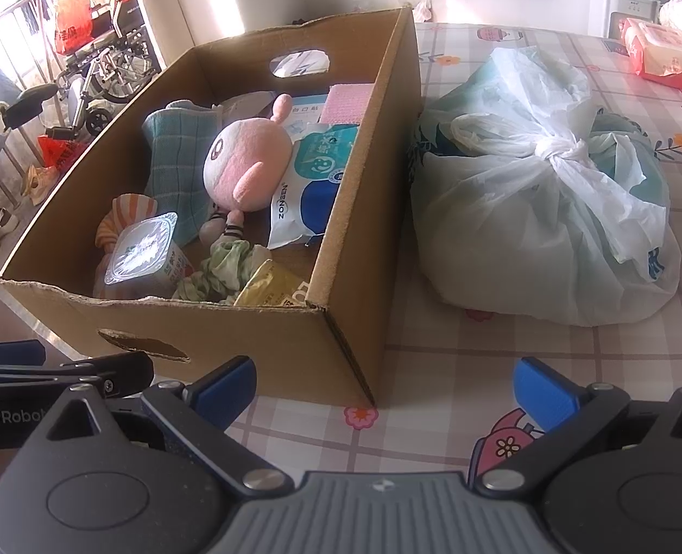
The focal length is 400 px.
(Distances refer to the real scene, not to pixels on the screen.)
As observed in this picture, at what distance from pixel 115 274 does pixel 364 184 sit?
0.591 ft

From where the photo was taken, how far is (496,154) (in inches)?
9.08

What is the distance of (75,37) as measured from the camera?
5.157ft

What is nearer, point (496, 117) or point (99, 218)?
point (496, 117)

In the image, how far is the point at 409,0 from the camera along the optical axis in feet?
5.476

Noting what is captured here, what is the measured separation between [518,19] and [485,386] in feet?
6.611

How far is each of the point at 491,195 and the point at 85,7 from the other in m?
2.503

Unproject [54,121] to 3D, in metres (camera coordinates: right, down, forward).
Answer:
(-1.628, -0.832, 1.732)

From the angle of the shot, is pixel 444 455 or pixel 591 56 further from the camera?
pixel 591 56

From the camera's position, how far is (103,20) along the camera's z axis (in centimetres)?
161.2

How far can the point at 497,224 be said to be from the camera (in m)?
0.211

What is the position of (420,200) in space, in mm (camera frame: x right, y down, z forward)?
(50, -49, 255)

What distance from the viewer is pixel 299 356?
17.4 cm

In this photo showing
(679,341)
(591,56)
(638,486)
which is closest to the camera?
(638,486)

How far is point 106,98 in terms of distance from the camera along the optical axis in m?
1.716

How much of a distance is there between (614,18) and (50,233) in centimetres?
191.8

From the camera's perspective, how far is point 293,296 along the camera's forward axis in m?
0.234

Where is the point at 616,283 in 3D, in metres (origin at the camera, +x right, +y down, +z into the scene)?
(0.165, 0.005, 0.205)

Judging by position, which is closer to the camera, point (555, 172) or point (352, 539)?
point (352, 539)

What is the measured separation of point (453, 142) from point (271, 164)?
0.126m

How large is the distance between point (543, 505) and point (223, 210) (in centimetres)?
30.8

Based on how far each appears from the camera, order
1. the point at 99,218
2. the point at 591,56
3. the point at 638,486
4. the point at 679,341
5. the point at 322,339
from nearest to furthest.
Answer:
the point at 638,486 < the point at 322,339 < the point at 679,341 < the point at 99,218 < the point at 591,56

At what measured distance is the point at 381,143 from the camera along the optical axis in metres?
0.197
